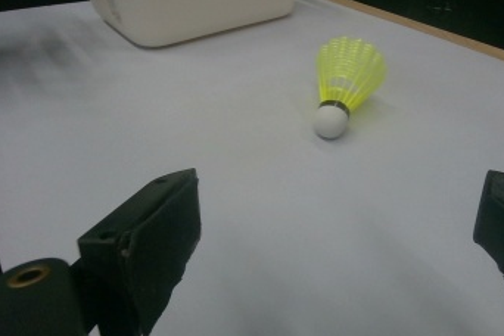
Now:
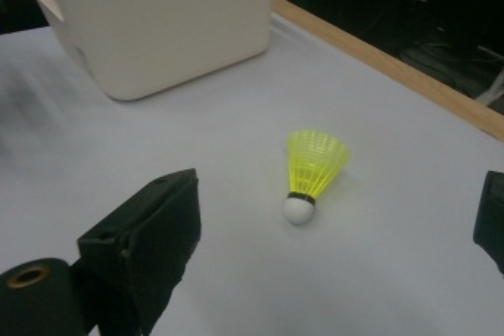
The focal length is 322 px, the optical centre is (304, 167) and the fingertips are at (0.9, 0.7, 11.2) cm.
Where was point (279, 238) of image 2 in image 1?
[307, 152]
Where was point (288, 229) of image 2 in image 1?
[317, 142]
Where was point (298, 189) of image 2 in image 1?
[330, 97]
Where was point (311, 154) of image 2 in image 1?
[343, 60]
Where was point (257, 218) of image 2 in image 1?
[284, 135]
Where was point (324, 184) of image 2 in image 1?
[359, 96]
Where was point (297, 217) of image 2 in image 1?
[329, 127]
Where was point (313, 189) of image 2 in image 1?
[346, 98]
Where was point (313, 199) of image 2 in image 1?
[347, 109]
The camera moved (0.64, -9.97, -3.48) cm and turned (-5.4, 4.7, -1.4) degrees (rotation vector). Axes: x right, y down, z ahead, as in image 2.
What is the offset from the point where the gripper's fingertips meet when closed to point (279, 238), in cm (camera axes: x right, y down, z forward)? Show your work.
Same point in image 1: (307, 152)
Lens distortion: small
Without the rotation = (307, 152) rotated by (5.4, -4.7, 1.4) degrees = (281, 121)
Disparity in y = 121 - 238 = -117 px
Pixels from centre = 121 - 167 = -46 px
Depth = (focal length * move down - pixels from centre * move ahead) / disparity = (322 * (-9.97) - (-46) * (-3.48)) / (-117) = (-3210.34 - 160.08) / (-117) = -3370.42 / (-117) = 28.8 cm
Right of the camera = (x - centre x) * depth / focal length = (279 - 304) * 28.8 / 322 = -2.2 cm
Down from the camera = (y - centre y) * depth / focal length = (238 - 167) * 28.8 / 322 = 6.4 cm
Offset = (right, down, depth) - fingertips = (-2.2, 6.4, 28.8) - (0.9, 0.7, 11.2) = (-3.1, 5.7, 17.6) cm
Would closing now pinch that exact spot? no
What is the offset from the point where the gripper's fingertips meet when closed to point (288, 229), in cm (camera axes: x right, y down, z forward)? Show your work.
Same point in image 1: (317, 142)
Lens distortion: small
Without the rotation = (317, 142) rotated by (5.4, -4.7, 1.4) degrees = (292, 111)
Disparity in y = 111 - 229 = -118 px
Pixels from centre = 111 - 167 = -56 px
Depth = (focal length * move down - pixels from centre * move ahead) / disparity = (322 * (-9.97) - (-56) * (-3.48)) / (-118) = (-3210.34 - 194.88) / (-118) = -3405.22 / (-118) = 28.9 cm
Right of the camera = (x - centre x) * depth / focal length = (288 - 304) * 28.9 / 322 = -1.4 cm
Down from the camera = (y - centre y) * depth / focal length = (229 - 167) * 28.9 / 322 = 5.6 cm
Offset = (right, down, depth) - fingertips = (-1.4, 5.6, 28.9) - (0.9, 0.7, 11.2) = (-2.3, 4.9, 17.7) cm
Would closing now pinch that exact spot? no
